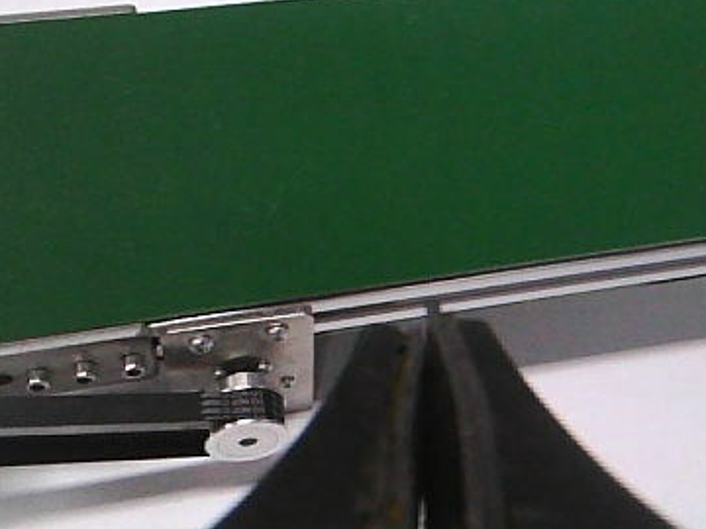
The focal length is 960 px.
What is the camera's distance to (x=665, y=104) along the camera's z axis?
14.58 inches

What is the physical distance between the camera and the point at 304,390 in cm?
35.6

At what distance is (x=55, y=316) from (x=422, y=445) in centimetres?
23.5

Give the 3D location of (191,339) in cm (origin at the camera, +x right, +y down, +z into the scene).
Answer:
(-5.2, 2.4, 31.9)

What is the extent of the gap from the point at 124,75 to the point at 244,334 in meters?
0.123

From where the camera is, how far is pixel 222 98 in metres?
0.371

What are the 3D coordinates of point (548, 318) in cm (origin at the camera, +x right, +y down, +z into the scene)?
(8.0, 2.2, 39.5)

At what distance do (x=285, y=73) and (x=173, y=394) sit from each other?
134mm

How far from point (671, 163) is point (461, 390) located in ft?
0.931

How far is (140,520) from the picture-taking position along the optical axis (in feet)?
1.160

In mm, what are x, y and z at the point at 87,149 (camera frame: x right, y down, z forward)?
(-96, -42, 356)

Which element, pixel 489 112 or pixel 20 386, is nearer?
pixel 20 386

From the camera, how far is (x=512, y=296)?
1.105ft

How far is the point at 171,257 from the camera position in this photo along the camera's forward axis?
1.080ft

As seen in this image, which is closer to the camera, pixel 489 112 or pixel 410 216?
pixel 410 216

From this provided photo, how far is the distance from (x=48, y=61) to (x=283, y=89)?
92mm

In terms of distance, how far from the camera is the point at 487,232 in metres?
0.336

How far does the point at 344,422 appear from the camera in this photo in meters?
0.093

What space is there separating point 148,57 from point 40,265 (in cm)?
10.1

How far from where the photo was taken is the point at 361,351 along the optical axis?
0.108 meters

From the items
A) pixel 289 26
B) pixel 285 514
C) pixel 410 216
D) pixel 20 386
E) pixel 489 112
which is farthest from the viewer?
pixel 289 26

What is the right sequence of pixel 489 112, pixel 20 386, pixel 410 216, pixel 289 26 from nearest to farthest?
pixel 20 386, pixel 410 216, pixel 489 112, pixel 289 26

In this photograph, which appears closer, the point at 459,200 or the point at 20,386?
the point at 20,386
